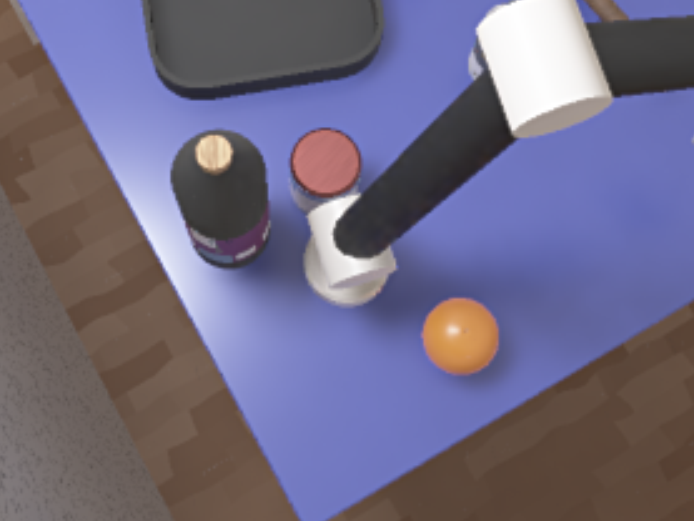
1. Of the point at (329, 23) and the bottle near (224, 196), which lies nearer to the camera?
bottle near (224, 196)
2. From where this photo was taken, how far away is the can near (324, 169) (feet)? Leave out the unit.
4.2
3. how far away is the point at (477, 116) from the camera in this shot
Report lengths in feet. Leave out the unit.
2.9
